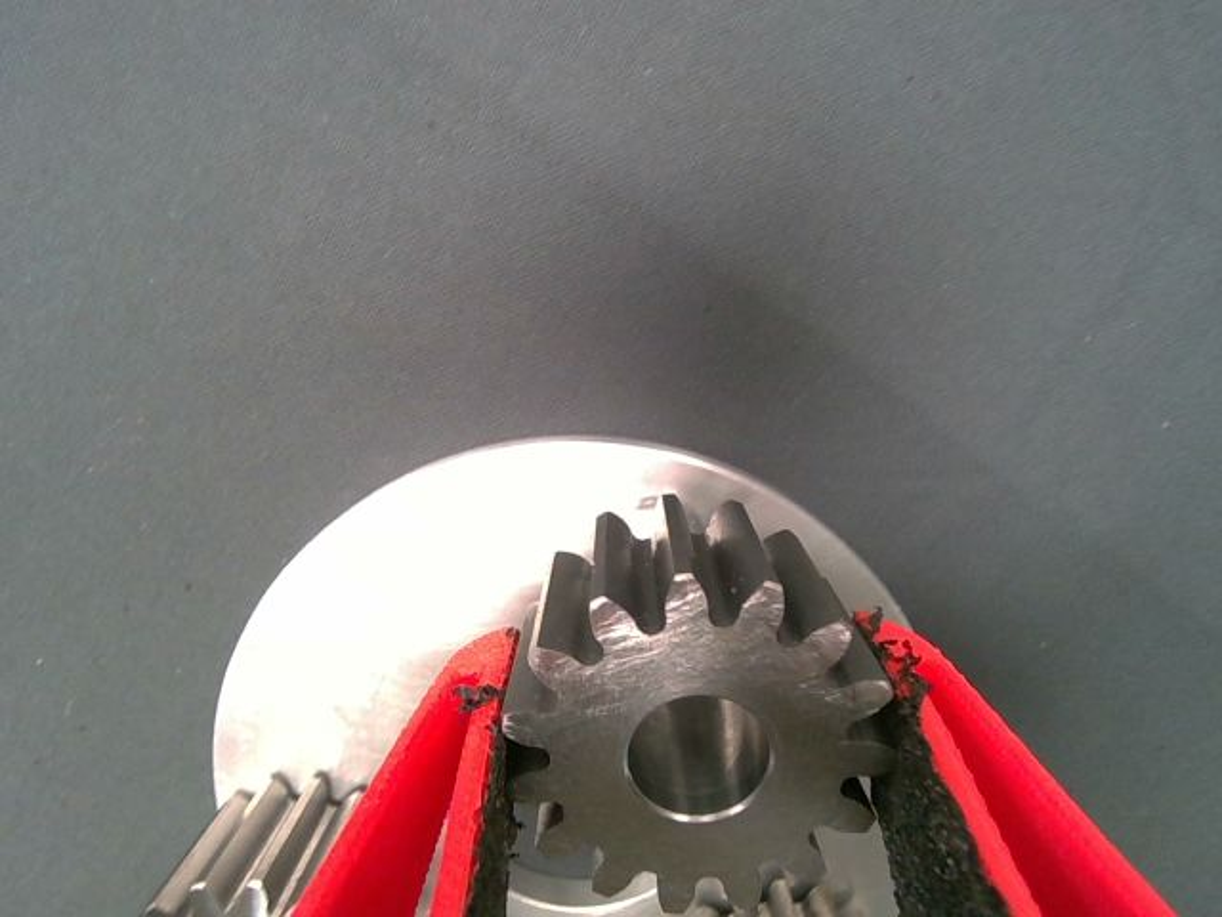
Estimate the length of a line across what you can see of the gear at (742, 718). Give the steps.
Real span ≈ 4.0 cm
Endpoints: (526, 659), (891, 759)
Span in the image = sqrt((891 - 526)^2 + (759 - 659)^2) = 378 px
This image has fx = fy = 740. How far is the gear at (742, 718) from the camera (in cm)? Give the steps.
Distance from the camera = focal length * real span / span in the image = 740 * 4.0 / 378 = 7.8 cm
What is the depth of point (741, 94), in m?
0.12
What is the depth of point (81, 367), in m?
0.12
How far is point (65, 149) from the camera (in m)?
0.12
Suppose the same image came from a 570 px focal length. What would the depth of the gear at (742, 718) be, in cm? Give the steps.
Distance from the camera = focal length * real span / span in the image = 570 * 4.0 / 378 = 6.0 cm
